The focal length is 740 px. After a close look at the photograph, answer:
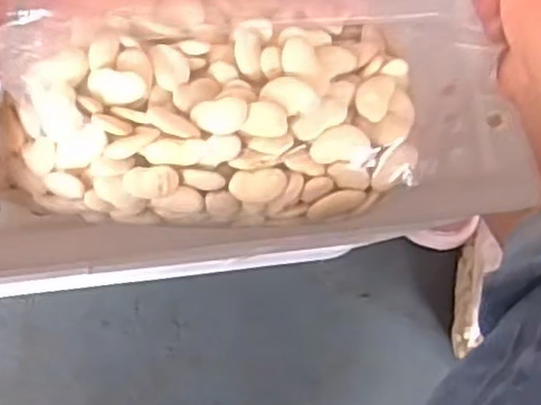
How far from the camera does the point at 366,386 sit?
706 mm

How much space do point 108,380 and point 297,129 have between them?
424mm

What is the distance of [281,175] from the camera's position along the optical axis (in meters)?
0.303

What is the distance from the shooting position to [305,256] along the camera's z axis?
0.649 metres

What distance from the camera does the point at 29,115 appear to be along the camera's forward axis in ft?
0.916

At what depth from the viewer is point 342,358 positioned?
707 mm

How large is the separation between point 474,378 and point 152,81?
10.97 inches

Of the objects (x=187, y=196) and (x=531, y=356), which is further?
(x=531, y=356)

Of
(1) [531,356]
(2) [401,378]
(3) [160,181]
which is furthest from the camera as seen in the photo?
(2) [401,378]

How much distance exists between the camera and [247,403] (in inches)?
26.67

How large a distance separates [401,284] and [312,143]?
0.439 metres

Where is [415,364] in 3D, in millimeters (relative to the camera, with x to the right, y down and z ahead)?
(130, 149, 711)

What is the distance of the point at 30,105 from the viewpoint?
10.95 inches

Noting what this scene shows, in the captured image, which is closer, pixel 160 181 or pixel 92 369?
pixel 160 181

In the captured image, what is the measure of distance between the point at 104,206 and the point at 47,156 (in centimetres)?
3.0

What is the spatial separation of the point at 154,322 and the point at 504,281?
12.87 inches

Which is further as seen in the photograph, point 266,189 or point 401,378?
point 401,378

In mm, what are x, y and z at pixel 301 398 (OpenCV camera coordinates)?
(26, 181, 693)

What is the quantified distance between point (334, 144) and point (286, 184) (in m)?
0.025

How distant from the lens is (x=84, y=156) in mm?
280

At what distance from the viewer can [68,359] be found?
2.092 feet

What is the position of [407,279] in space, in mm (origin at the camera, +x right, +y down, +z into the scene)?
(124, 72, 718)

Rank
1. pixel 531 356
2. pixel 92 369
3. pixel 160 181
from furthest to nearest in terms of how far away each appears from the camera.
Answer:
1. pixel 92 369
2. pixel 531 356
3. pixel 160 181
